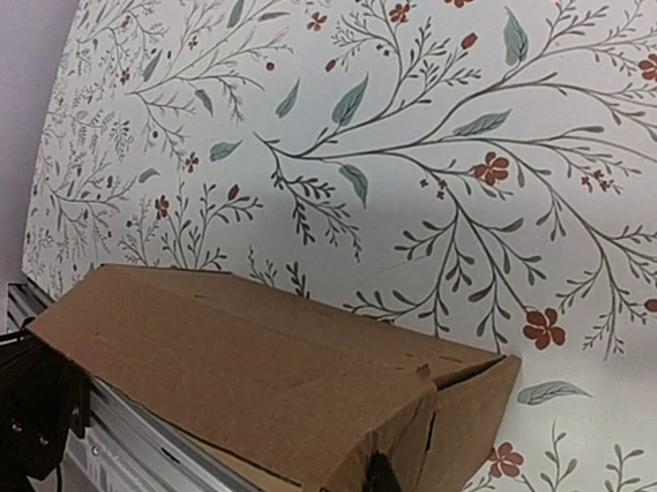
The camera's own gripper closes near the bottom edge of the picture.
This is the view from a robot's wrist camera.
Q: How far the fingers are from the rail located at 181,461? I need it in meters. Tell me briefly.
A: That's about 0.274 metres.
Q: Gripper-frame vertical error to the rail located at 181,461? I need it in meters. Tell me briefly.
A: You'd move 0.194 metres down.
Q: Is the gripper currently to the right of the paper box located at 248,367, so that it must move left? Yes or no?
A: yes
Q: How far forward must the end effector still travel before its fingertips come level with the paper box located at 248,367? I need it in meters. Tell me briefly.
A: 0.031 metres along the approach axis.
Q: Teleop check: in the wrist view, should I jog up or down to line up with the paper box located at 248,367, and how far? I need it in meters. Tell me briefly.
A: That's 0.004 metres up, gripper frame.
